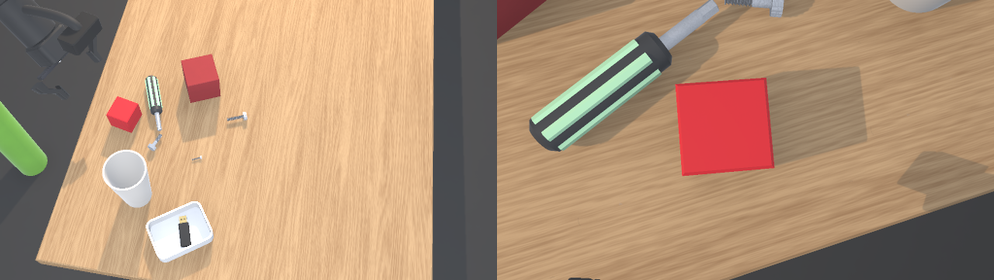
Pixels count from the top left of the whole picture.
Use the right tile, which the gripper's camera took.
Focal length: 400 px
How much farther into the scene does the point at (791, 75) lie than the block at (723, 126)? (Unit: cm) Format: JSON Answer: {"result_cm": 4.6}
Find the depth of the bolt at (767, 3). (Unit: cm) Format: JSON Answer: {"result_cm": 21.5}
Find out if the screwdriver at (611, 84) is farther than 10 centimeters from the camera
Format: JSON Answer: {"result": true}
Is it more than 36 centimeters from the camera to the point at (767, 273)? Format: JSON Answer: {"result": true}
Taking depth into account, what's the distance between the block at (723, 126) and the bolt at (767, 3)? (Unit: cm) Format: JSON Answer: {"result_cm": 8.0}
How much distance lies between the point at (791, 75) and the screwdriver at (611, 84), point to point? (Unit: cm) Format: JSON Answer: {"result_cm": 9.6}
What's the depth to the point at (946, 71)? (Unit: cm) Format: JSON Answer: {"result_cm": 22.9}
